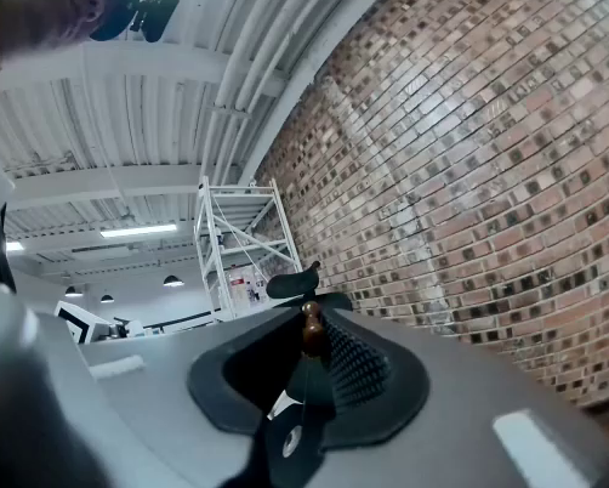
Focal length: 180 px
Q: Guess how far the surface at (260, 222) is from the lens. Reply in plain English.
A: Seen from the camera, the surface at (260, 222) lies at a depth of 200.9 centimeters.
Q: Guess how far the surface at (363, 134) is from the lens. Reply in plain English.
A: Seen from the camera, the surface at (363, 134) lies at a depth of 81.4 centimeters.
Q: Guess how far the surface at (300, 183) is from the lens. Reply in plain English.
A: Seen from the camera, the surface at (300, 183) lies at a depth of 131.5 centimeters.
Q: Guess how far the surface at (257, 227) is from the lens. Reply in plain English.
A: Seen from the camera, the surface at (257, 227) lies at a depth of 208.1 centimeters.
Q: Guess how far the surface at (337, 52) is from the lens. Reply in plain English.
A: Seen from the camera, the surface at (337, 52) lies at a depth of 77.3 centimeters.
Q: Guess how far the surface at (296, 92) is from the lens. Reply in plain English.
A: Seen from the camera, the surface at (296, 92) lies at a depth of 114.5 centimeters.
